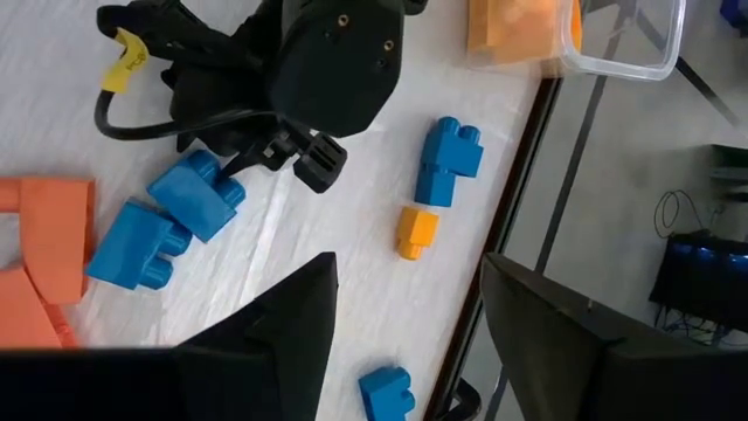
Prompt: Which way would a fan aimed from the blue block at 144,235 at the orange block at 416,227 push the air, left or right as seen by the camera?
Response: right

Prompt: If someone looked at this image through the back of the sheet, on which side of the blue block at 144,235 would they see the orange block at 416,227, left or right?
Response: left

